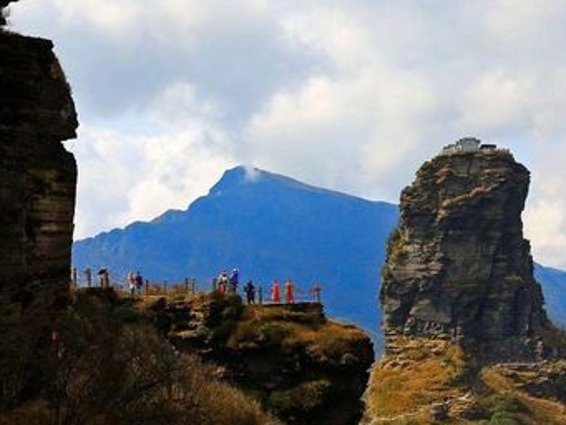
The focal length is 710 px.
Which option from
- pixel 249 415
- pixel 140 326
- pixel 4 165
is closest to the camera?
pixel 4 165

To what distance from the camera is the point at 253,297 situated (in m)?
42.5

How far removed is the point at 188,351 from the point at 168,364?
240 inches

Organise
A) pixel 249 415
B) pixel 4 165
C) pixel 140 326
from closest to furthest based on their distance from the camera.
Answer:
pixel 4 165, pixel 249 415, pixel 140 326

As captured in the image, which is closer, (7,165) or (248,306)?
(7,165)

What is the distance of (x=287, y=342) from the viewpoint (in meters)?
33.4

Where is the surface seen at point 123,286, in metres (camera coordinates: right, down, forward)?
(-9.74, 4.67, 44.24)

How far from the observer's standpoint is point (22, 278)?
17531 millimetres

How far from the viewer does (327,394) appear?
32.3 m

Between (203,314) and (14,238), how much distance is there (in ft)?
62.7

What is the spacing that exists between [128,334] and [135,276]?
1086 cm

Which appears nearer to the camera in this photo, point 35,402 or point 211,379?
point 35,402

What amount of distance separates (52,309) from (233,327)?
51.9ft

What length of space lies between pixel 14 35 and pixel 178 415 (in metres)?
12.3

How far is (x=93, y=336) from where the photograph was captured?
27151 millimetres

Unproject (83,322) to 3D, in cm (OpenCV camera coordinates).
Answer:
(-766, 435, 2779)

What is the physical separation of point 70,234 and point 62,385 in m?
4.24

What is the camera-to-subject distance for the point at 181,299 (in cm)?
3738

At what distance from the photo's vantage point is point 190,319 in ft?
117

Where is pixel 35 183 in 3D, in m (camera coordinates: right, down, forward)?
(-6.05, -0.65, 18.13)

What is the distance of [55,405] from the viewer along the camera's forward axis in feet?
56.4

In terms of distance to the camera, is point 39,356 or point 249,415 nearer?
point 39,356

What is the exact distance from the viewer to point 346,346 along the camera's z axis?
33419 mm
